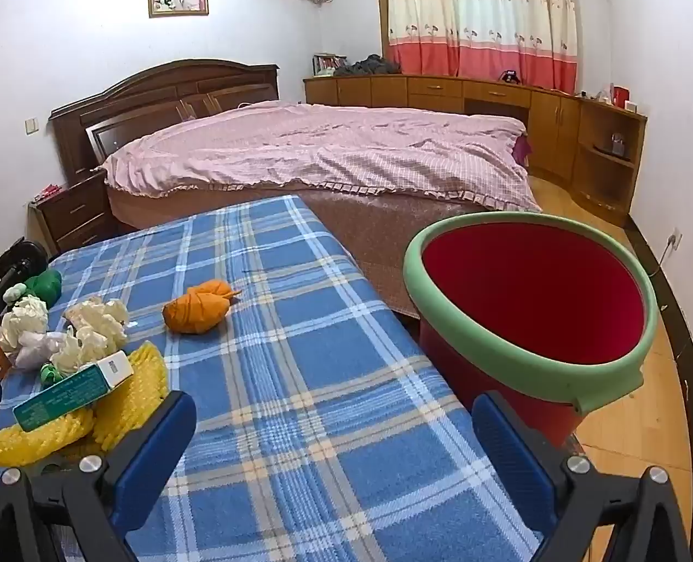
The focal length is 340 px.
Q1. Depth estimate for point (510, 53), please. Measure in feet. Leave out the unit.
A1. 7.6

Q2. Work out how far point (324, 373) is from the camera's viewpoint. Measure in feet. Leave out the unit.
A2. 0.7

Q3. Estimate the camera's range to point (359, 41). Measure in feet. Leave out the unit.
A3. 9.9

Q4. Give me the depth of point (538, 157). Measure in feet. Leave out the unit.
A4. 7.9

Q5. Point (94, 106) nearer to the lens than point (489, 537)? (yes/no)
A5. No.

